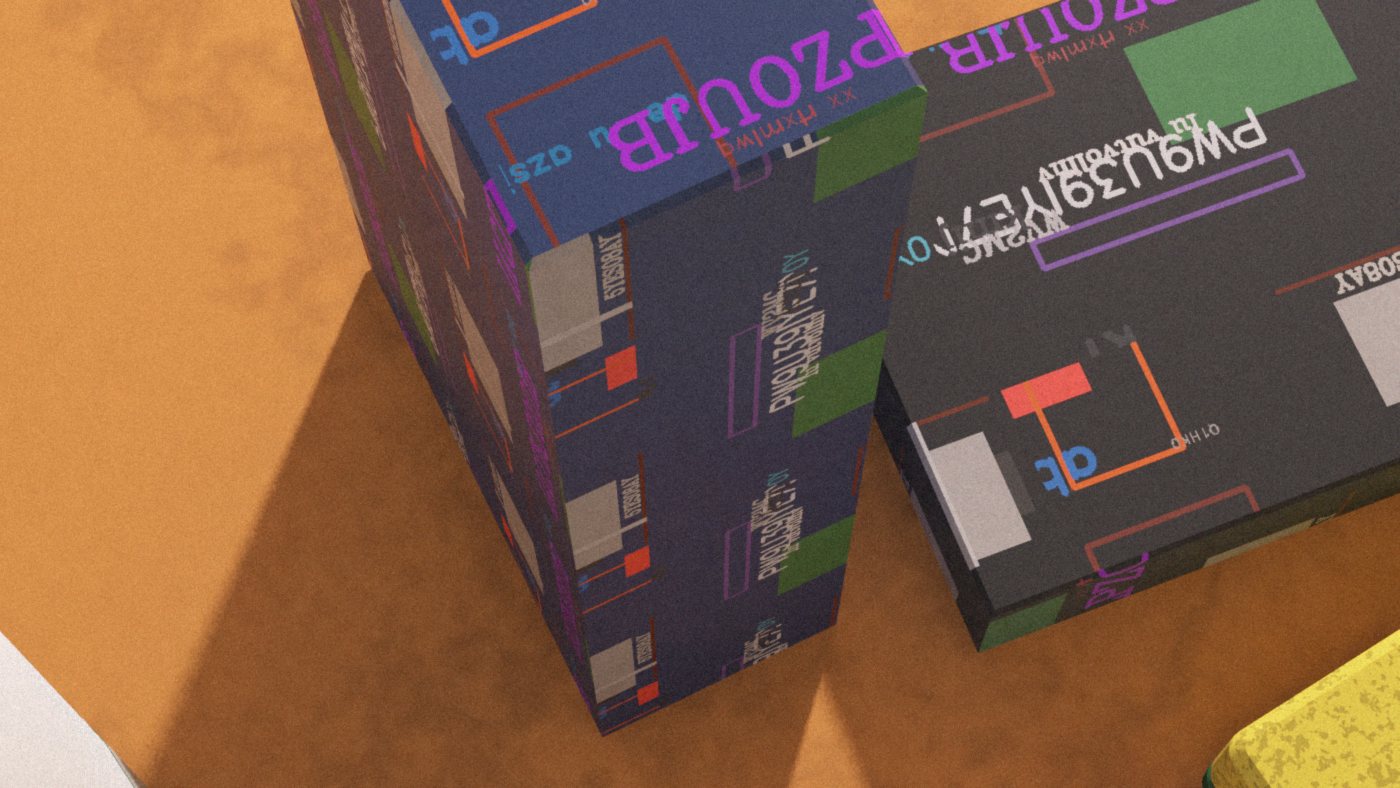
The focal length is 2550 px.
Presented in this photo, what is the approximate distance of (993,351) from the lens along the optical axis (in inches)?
15.28

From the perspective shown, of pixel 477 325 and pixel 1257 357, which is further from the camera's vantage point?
pixel 1257 357

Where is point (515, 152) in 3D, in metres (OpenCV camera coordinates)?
(-0.016, -0.022, 0.228)

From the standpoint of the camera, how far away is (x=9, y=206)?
420 millimetres

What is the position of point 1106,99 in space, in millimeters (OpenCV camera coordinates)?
(64, -47, 404)

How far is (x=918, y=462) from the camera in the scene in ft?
1.26

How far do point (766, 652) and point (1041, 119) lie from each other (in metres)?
0.10

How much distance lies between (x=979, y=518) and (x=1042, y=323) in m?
0.03

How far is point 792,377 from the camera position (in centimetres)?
28.2

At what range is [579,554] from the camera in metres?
0.30

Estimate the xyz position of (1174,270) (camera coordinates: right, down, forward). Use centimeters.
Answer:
(7.3, -1.9, 39.3)

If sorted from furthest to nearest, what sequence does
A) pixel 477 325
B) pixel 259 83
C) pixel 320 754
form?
pixel 259 83, pixel 320 754, pixel 477 325

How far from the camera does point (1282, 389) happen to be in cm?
38.6

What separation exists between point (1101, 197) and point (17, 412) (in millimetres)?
175

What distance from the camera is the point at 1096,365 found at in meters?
0.39

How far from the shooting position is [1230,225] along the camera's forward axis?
15.57 inches

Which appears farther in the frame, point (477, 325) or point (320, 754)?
point (320, 754)

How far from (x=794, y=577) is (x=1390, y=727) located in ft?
0.29

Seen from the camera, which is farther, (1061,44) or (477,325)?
(1061,44)

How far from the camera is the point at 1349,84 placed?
1.327 ft

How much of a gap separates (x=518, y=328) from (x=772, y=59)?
0.130ft

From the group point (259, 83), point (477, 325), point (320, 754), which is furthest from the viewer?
point (259, 83)

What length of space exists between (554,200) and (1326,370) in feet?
0.64
